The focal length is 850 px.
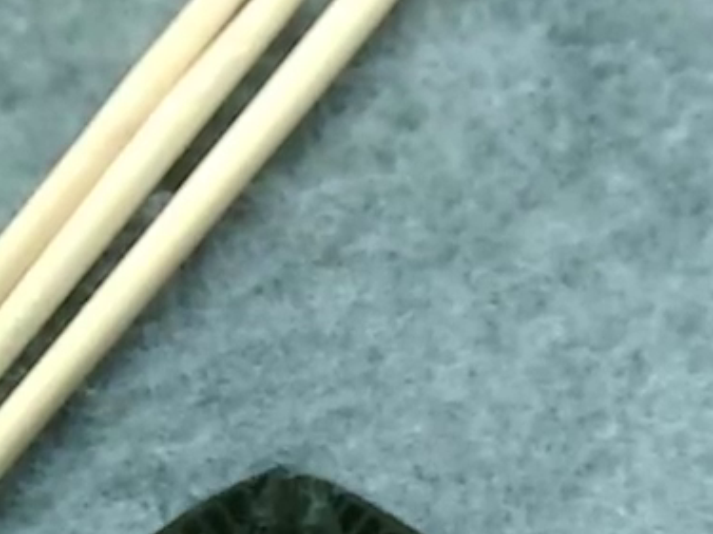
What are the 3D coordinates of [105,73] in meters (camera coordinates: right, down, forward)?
(-0.032, -0.025, 0.111)

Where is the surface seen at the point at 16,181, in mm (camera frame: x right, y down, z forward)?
(-44, -11, 113)

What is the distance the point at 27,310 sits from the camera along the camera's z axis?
108mm

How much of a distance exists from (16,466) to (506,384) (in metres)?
0.067

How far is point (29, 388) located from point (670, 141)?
0.284 feet

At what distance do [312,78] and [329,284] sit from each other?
0.026m

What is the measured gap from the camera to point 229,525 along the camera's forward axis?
10.4 cm

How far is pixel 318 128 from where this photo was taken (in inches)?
4.37

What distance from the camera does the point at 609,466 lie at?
112 millimetres

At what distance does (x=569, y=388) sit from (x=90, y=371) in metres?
0.064

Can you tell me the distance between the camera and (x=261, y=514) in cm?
10.4

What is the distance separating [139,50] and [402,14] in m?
0.033

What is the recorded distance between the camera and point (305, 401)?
0.370 ft

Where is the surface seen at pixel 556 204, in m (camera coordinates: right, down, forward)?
(0.025, -0.008, 0.110)

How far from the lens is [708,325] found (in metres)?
0.110

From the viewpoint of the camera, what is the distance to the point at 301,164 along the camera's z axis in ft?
0.365

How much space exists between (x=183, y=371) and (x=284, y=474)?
1.9 cm

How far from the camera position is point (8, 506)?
0.116 metres
